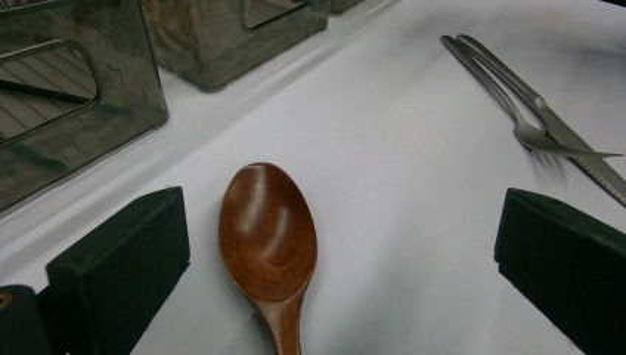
**distance from point (262, 252) to point (232, 185) (mm)? No need to be exact.**
35 millimetres.

**What's the z-distance of point (262, 252) from the camera (mm)? No need to be exact.**
136 millimetres.

**In this image, which is closer: point (563, 227) or point (232, 185)?**
Point (563, 227).

**Given point (244, 153) and point (231, 330), return the one closer to the camera.**
Point (231, 330).

**Do you think point (115, 17) or point (139, 163) is closer to the camera?**
Point (115, 17).

